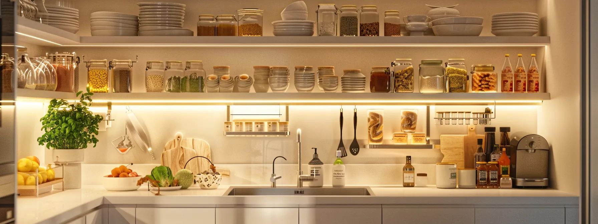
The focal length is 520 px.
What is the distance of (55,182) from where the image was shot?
9.94ft

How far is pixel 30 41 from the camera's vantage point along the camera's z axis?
316 centimetres

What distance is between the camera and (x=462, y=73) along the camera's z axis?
319cm

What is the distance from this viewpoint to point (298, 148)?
134 inches

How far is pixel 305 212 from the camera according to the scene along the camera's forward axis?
9.37 ft

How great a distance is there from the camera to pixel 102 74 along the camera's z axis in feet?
10.6

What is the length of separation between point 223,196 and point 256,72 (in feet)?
2.63

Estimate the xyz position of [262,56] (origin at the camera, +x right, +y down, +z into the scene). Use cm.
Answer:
(-24, -37, 346)

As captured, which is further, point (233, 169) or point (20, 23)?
point (233, 169)

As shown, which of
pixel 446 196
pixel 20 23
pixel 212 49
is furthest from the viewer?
pixel 212 49

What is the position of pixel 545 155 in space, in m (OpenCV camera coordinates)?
(1.50, 0.27, 3.18)

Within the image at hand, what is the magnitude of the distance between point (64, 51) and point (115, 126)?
23.1 inches

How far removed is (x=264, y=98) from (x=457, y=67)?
120cm

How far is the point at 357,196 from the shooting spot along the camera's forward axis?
286cm

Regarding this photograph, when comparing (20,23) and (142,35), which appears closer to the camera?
(20,23)

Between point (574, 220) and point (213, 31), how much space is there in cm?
234

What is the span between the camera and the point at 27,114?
10.5ft

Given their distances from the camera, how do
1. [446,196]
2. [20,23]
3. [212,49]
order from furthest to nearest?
1. [212,49]
2. [446,196]
3. [20,23]

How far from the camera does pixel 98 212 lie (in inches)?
110

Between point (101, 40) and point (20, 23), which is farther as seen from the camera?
point (101, 40)

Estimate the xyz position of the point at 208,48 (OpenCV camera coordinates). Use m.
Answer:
(-0.60, -0.42, 3.45)

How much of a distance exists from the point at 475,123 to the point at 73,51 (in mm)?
2677

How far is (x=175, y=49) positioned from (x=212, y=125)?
560 millimetres
